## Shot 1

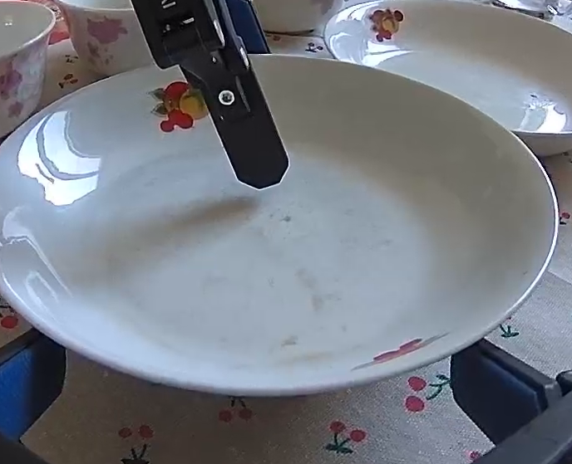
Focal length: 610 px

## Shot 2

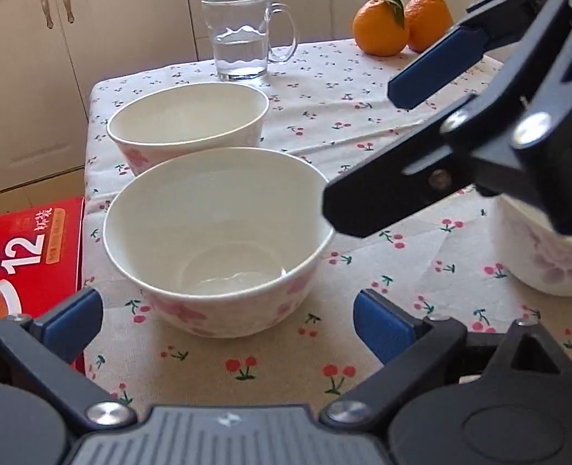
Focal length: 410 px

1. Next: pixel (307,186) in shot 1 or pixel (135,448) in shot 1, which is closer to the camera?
Pixel (135,448) in shot 1
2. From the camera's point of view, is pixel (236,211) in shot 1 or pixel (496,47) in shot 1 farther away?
Pixel (496,47) in shot 1
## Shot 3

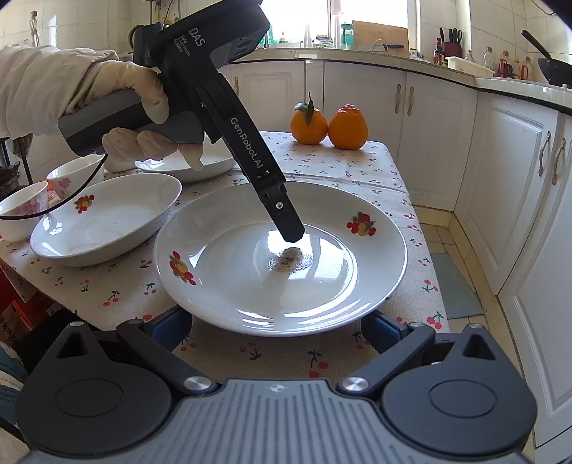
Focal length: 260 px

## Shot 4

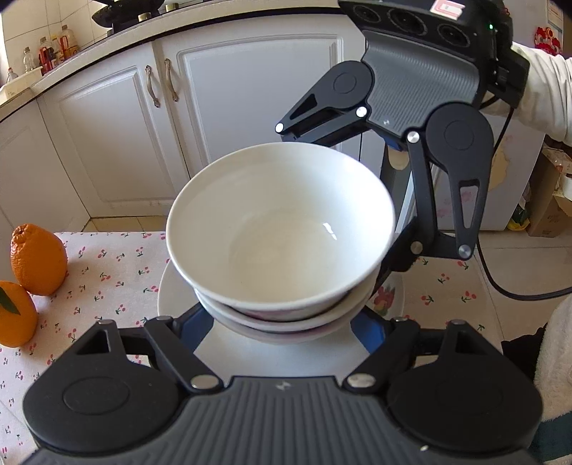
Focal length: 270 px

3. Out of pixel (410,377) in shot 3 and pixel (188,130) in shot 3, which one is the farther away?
Pixel (188,130) in shot 3
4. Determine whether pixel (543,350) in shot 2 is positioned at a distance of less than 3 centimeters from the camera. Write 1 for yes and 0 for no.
0
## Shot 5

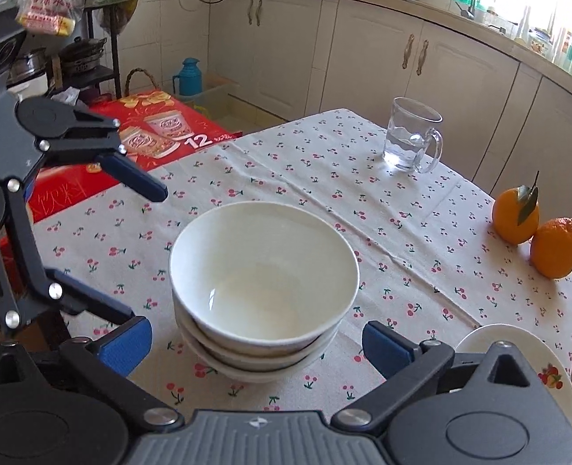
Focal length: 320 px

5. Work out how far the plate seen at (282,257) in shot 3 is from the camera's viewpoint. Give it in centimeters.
Roughly 17.8 centimeters
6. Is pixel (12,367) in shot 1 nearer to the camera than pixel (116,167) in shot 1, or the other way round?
Pixel (12,367) in shot 1
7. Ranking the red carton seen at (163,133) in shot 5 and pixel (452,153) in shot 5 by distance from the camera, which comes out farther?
Pixel (452,153) in shot 5
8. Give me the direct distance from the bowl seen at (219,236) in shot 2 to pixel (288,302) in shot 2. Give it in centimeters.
Roughly 7.4 centimeters
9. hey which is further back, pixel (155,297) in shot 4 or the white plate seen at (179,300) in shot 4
Pixel (155,297) in shot 4
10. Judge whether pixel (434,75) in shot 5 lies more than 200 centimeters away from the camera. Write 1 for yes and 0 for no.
0
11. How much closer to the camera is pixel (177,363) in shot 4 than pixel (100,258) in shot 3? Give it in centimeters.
10.9 centimeters
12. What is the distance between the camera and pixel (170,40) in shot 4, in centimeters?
Roughly 54.1 centimeters
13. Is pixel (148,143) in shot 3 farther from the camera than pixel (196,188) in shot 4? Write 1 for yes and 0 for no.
1
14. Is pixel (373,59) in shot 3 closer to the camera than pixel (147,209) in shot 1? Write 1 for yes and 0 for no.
0
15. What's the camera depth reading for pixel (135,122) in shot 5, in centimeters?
Roughly 54.5 centimeters
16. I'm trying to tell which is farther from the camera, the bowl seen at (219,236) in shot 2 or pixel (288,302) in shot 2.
The bowl seen at (219,236) in shot 2
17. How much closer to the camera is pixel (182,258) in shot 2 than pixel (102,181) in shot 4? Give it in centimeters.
69.4 centimeters
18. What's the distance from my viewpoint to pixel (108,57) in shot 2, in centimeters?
Roughly 101.4 centimeters
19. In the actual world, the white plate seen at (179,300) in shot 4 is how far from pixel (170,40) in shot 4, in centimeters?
Roughly 73.6 centimeters
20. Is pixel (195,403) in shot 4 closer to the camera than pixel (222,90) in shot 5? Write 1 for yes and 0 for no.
1
